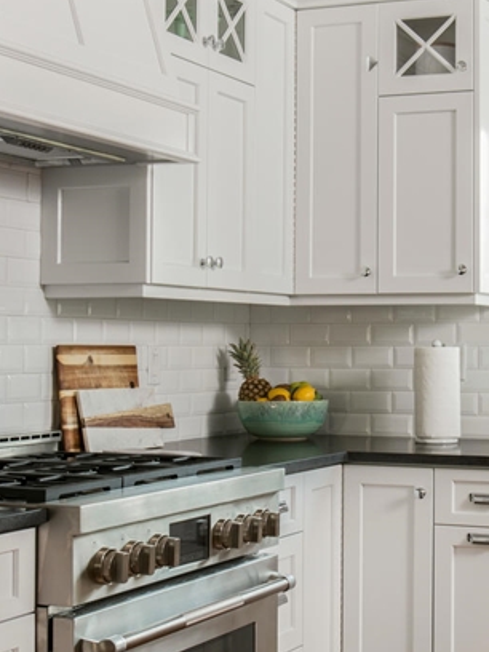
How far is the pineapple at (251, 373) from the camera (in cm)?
417.6
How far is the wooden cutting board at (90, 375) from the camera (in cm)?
345.9
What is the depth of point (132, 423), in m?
3.527
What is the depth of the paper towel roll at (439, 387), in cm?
389.5
